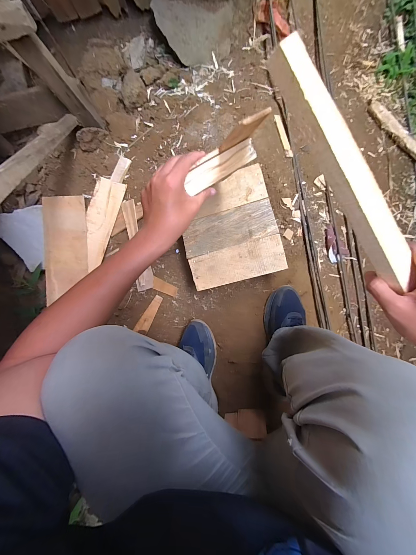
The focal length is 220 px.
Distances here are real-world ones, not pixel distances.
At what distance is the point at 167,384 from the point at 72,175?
0.836m

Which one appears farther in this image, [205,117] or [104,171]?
[104,171]

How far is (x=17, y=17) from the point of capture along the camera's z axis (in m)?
0.440

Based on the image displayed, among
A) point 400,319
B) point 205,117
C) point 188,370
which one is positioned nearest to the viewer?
point 400,319

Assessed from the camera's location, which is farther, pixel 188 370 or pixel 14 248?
pixel 14 248

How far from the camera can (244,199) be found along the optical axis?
555 mm

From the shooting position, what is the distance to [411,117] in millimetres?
718

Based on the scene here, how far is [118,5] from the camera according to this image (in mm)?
745

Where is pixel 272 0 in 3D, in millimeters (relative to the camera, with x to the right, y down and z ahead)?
(207, -885, 710)

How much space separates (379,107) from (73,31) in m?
1.080

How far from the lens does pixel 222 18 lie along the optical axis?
28.48 inches

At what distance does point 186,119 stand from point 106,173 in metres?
0.313

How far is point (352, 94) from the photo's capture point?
751mm

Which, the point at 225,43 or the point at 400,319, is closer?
the point at 400,319

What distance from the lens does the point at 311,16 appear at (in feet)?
2.445

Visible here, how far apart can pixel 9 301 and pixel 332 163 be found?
0.953 m

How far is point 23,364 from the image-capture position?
26.7cm

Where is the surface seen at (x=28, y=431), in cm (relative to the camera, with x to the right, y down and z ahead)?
(-16.6, 14.3, 20.6)

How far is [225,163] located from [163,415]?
0.370 m

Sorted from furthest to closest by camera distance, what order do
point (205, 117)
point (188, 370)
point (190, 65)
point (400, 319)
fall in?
point (190, 65)
point (205, 117)
point (188, 370)
point (400, 319)

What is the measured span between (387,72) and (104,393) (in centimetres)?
120.1

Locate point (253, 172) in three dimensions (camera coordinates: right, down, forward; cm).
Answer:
(11.4, -26.0, 55.2)

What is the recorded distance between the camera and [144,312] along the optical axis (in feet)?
2.275
